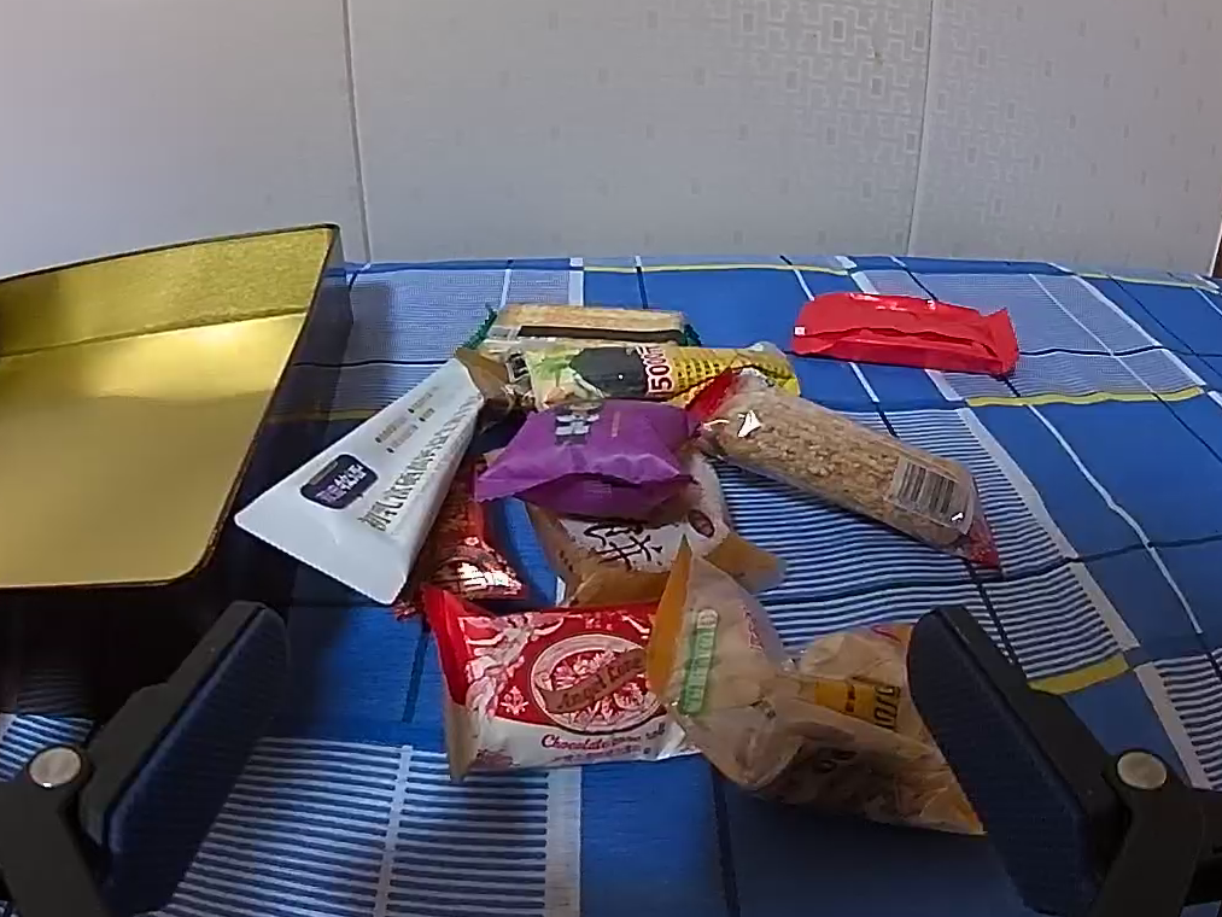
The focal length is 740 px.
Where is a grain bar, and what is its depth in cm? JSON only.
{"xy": [857, 472], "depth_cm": 22.5}
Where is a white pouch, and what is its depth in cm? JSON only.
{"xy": [374, 502], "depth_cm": 19.4}
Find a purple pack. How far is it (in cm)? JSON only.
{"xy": [591, 454], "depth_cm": 18.8}
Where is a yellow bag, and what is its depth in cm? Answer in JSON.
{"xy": [796, 707], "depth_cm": 13.1}
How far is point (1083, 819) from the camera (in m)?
0.055
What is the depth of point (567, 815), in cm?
15.3
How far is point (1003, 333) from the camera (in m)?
0.339
